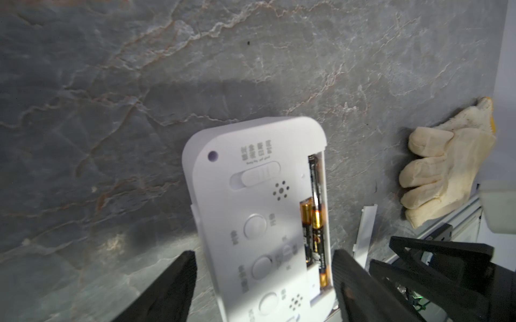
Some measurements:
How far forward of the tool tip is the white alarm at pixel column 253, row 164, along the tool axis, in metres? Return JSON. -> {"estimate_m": 0.010}
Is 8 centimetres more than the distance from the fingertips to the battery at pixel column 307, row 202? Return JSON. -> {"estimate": true}
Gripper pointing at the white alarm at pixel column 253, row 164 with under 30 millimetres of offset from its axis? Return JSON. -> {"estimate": false}
